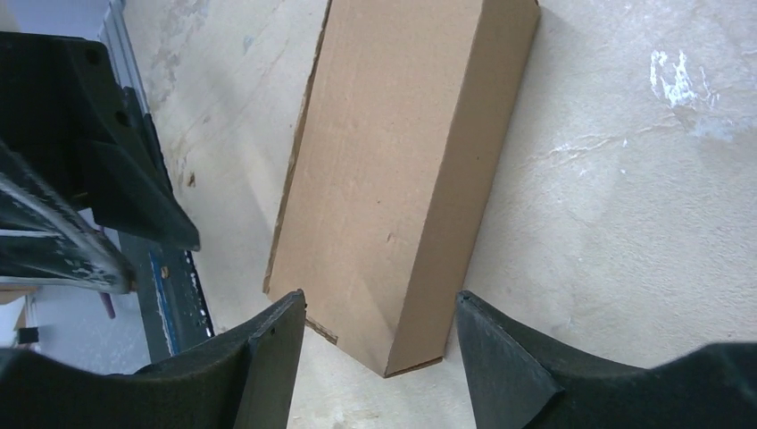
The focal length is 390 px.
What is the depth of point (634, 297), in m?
0.154
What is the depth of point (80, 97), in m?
0.194
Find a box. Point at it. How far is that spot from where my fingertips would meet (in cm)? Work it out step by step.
Where the fingertips would meet: at (380, 288), depth ≈ 14.8 cm
Box: at (421, 62), depth ≈ 16.5 cm
Ahead = object depth - fingertip depth = 16.5 - 14.8 = 1.7 cm
Right of the fingertips ≈ 1.7 cm
Down from the fingertips ≈ -9.3 cm
Distance = √(ahead² + right² + down²) = √(1.7² + 1.7² + (-9.3)²) = 9.6 cm
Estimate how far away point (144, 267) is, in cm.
43.3
